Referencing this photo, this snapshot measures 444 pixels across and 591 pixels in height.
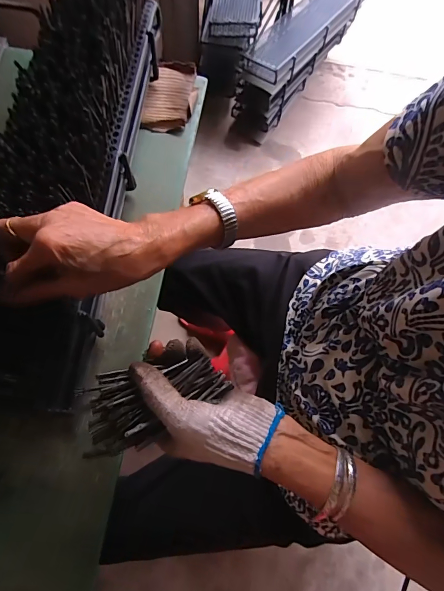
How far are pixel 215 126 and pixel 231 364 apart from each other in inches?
45.59

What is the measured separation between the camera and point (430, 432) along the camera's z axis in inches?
10.12

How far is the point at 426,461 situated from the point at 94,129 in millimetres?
456

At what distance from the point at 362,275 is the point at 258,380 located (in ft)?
0.743

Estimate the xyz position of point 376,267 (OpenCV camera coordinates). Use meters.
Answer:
(0.177, -0.029, 0.411)

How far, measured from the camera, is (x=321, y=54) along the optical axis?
1.422 meters

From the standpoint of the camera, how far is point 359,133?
149.6 centimetres

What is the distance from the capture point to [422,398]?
0.243m

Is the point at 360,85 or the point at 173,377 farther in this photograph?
the point at 360,85

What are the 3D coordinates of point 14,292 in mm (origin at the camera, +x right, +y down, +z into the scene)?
(-174, -1, 299)

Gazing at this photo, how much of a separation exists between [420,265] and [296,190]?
0.456ft

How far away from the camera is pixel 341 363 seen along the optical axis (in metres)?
0.363

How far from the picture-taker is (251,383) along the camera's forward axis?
1.799 feet

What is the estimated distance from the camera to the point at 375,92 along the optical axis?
59.46 inches

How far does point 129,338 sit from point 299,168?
276 millimetres

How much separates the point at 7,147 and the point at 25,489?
371 millimetres

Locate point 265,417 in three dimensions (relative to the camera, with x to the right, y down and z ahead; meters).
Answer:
(0.035, 0.099, 0.276)

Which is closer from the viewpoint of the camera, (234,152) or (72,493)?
(72,493)

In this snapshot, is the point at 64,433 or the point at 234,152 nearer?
the point at 64,433

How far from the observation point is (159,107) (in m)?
0.596

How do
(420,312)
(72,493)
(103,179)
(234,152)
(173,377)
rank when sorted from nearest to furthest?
(420,312)
(173,377)
(72,493)
(103,179)
(234,152)

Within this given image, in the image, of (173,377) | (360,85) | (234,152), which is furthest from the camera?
(360,85)

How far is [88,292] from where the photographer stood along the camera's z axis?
0.306 meters
